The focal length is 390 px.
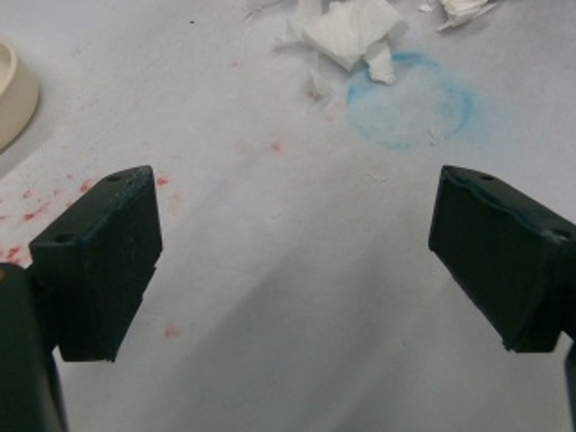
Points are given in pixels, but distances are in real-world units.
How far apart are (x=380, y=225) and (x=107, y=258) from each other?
0.083m

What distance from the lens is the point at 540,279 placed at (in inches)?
2.85

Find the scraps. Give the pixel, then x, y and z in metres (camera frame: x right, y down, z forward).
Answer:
(348, 29), at (0.024, -0.075, 0.157)

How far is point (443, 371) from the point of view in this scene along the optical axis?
10.4 cm

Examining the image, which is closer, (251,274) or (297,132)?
(251,274)

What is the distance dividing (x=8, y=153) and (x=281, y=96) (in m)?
0.125

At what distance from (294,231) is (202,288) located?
0.035 meters

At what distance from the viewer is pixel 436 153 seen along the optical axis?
136 mm

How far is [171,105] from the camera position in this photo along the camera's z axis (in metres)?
0.168

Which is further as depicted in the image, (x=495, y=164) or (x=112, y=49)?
(x=112, y=49)

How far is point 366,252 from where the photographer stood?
12.3cm

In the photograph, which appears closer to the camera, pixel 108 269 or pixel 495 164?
pixel 108 269

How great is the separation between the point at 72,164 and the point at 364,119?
0.120 m

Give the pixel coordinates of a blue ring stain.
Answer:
(405,108)

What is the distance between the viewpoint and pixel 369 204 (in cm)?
13.1

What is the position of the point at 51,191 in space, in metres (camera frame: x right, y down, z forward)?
(-0.096, -0.010, 0.155)

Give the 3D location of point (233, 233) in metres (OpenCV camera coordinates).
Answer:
(-0.019, 0.006, 0.133)

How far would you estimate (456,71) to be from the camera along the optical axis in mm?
153

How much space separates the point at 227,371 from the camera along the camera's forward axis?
112mm
